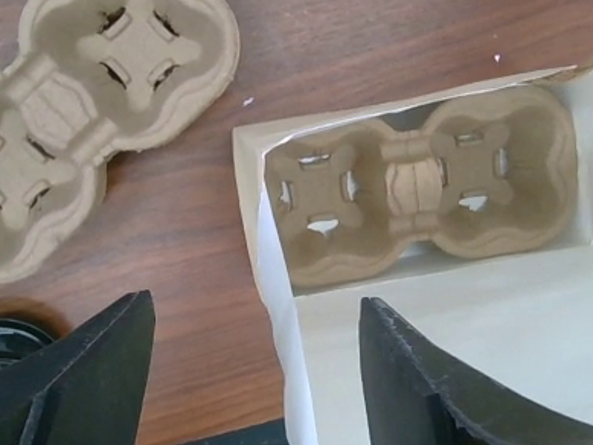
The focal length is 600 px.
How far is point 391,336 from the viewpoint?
0.113 metres

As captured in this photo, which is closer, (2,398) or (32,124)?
(2,398)

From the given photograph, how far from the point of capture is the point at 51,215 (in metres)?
0.332

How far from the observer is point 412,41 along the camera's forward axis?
0.400 metres

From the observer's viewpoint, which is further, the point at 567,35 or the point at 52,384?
the point at 567,35

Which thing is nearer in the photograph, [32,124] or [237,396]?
[32,124]

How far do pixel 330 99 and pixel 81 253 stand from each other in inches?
7.79

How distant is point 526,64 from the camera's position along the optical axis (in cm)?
41.2

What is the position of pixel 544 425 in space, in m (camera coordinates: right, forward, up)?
(0.031, 0.075, -0.025)

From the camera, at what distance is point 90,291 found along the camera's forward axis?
1.333 feet

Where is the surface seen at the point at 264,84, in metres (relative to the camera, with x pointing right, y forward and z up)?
(-0.021, 0.394, 0.092)

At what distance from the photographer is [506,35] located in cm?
40.6

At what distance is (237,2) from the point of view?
382 mm

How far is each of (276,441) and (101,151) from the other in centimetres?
25.0

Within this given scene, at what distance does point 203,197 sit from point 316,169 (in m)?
0.079

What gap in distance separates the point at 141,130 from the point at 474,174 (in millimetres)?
231

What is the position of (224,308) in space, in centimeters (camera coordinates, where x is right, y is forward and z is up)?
(-5.1, 41.9, -6.0)

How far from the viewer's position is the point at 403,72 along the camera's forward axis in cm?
40.3

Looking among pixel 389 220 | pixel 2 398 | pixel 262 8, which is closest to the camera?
pixel 2 398

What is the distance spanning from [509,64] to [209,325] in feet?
0.910

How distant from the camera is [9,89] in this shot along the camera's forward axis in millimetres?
320

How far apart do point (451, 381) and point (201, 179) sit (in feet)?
1.068

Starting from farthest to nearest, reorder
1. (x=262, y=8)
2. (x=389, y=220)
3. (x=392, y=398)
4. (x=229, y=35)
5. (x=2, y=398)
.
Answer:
1. (x=389, y=220)
2. (x=262, y=8)
3. (x=229, y=35)
4. (x=392, y=398)
5. (x=2, y=398)
